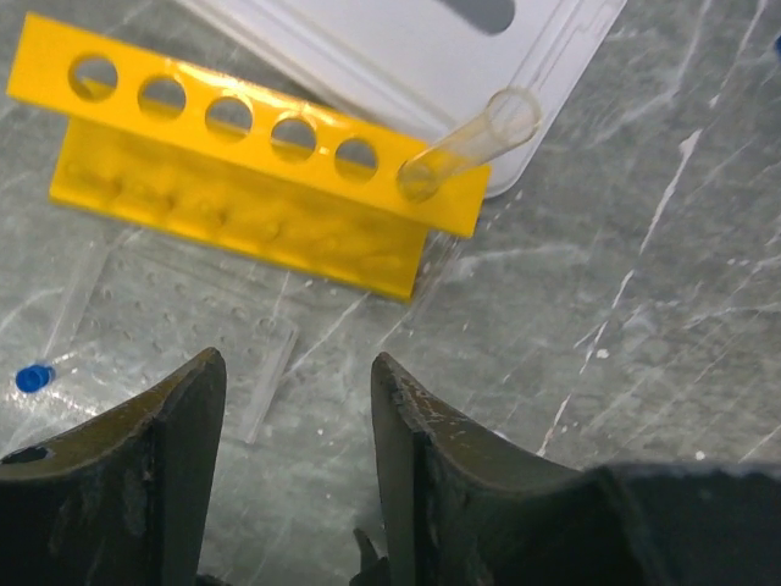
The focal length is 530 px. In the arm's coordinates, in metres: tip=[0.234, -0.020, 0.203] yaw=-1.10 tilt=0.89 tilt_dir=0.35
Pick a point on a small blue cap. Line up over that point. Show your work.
Small blue cap: pixel (32, 377)
Spot straight below the gripper: (264, 321)
Gap right in the image ≈ -0.114 m
Gap up in the image ≈ -0.024 m
Image right, in the arm's axes = (cos(yaw), sin(yaw)) = (cos(-1.10), sin(-1.10)) = (0.454, -0.891)
Image up, in the arm's axes = (-sin(yaw), cos(yaw)) = (0.891, 0.454)
Move = gap right × image right + gap up × image up = -0.114 × (0.454, -0.891) + (-0.024) × (0.891, 0.454) = (-0.073, 0.091) m
New position = tip + move = (0.234, -0.020) + (-0.073, 0.091) = (0.161, 0.071) m
Distance to move = √((-0.073)² + 0.091²) = 0.117 m
Lined up to begin with (within 0.02 m)? 0.117 ≥ 0.02, so no
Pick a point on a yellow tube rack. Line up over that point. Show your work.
Yellow tube rack: pixel (220, 183)
Spot straight below the gripper: (264, 321)
Gap right in the image ≈ -0.029 m
Gap up in the image ≈ 0.084 m
Image right, in the arm's axes = (cos(yaw), sin(yaw)) = (cos(-1.10), sin(-1.10)) = (0.454, -0.891)
Image up, in the arm's axes = (-sin(yaw), cos(yaw)) = (0.891, 0.454)
Move = gap right × image right + gap up × image up = -0.029 × (0.454, -0.891) + 0.084 × (0.891, 0.454) = (0.062, 0.064) m
New position = tip + move = (0.234, -0.020) + (0.062, 0.064) = (0.296, 0.044) m
Distance to move = √(0.062² + 0.064²) = 0.089 m
Lined up to begin with (within 0.02 m)? 0.089 ≥ 0.02, so no
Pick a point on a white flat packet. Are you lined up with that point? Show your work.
White flat packet: pixel (414, 60)
Spot straight below the gripper: (264, 321)
Gap right in the image ≈ 0.092 m
Gap up in the image ≈ 0.167 m
Image right, in the arm's axes = (cos(yaw), sin(yaw)) = (cos(-1.10), sin(-1.10)) = (0.454, -0.891)
Image up, in the arm's axes = (-sin(yaw), cos(yaw)) = (0.891, 0.454)
Move = gap right × image right + gap up × image up = 0.092 × (0.454, -0.891) + 0.167 × (0.891, 0.454) = (0.191, -0.006) m
New position = tip + move = (0.234, -0.020) + (0.191, -0.006) = (0.425, -0.026) m
Distance to move = √(0.191² + (-0.006)²) = 0.191 m
Lined up (within 0.02 m)? 0.191 ≥ 0.02, so no
